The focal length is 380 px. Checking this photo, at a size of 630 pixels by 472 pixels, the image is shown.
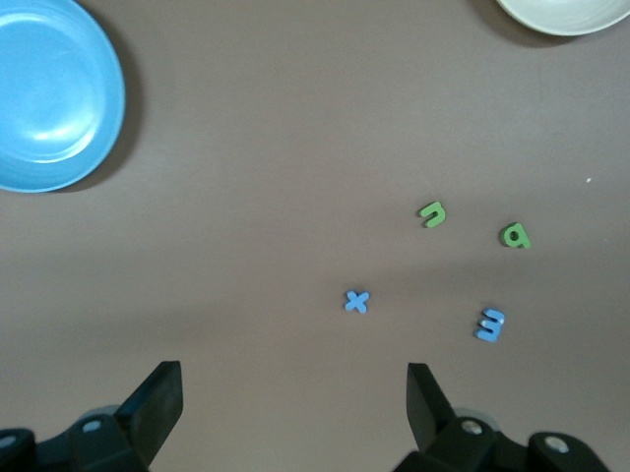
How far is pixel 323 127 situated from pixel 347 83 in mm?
53

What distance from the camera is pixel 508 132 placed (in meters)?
0.42

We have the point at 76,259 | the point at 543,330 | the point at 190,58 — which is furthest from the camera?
the point at 543,330

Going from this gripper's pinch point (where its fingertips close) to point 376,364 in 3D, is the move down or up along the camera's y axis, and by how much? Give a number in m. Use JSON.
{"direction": "down", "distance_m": 0.086}

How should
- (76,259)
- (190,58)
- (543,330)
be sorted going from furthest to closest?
(543,330)
(76,259)
(190,58)

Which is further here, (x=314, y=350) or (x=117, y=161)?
(x=314, y=350)

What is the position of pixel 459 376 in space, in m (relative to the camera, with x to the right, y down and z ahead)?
(0.171, 0.165, 0.461)

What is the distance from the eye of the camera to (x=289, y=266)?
431 millimetres

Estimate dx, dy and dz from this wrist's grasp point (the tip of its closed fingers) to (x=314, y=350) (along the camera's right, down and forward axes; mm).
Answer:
(6, 67, 284)

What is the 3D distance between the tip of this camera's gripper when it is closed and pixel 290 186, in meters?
0.28

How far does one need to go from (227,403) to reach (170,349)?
0.09 meters

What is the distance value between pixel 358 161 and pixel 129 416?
0.35 m

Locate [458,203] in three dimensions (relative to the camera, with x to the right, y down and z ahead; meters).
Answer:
(0.157, -0.042, 0.428)

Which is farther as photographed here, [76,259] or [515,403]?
[515,403]

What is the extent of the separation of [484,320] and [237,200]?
0.32m

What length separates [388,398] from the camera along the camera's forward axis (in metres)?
0.46

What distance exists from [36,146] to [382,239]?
1.241ft

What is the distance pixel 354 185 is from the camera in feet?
1.38

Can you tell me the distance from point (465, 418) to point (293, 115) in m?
0.35

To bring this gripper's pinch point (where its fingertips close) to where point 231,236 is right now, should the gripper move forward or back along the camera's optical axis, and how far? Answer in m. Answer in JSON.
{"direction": "forward", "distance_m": 0.258}

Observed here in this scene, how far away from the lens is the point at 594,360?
465 millimetres

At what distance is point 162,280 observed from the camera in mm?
426

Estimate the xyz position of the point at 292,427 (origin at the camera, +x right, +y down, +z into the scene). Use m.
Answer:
(-0.031, 0.228, 0.462)

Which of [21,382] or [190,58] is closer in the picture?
[190,58]

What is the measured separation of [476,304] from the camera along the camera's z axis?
17.63 inches

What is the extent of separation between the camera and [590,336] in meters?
0.46

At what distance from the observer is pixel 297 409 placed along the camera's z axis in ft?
1.50
